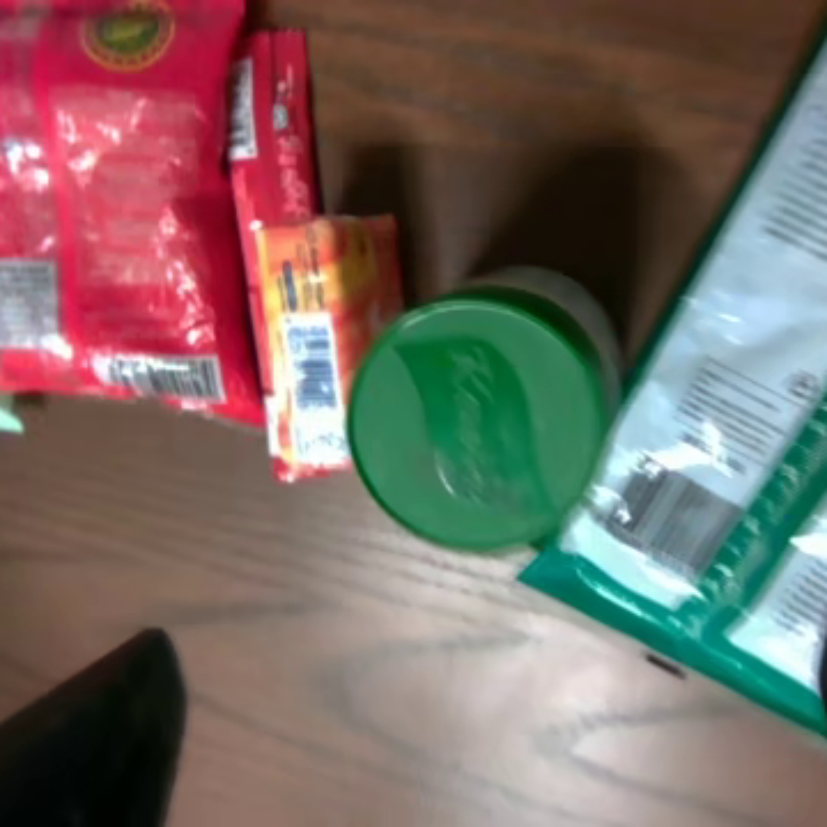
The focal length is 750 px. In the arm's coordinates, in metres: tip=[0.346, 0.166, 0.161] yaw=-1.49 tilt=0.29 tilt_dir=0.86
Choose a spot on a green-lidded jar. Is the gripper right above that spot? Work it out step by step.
Green-lidded jar: pixel (485, 389)
Going straight down, the gripper lands at: (560, 477)
Error right in the picture ≈ -0.018 m
Error up in the picture ≈ 0.021 m
Picture right, in the arm's axes = (cos(yaw), sin(yaw)) = (cos(-1.49), sin(-1.49)) = (0.081, -0.997)
Picture up, in the arm's axes = (-sin(yaw), cos(yaw)) = (0.997, 0.081)
Move = error right * picture right + error up * picture up = -0.018 * (0.081, -0.997) + 0.021 * (0.997, 0.081) = (0.019, 0.020) m
Target = tip + move = (0.346, 0.166) + (0.019, 0.020) = (0.365, 0.186) m
Distance to move = sqrt(0.019^2 + 0.020^2) = 0.028 m
Lined up (within 0.02 m)? 0.028 >= 0.02, so no
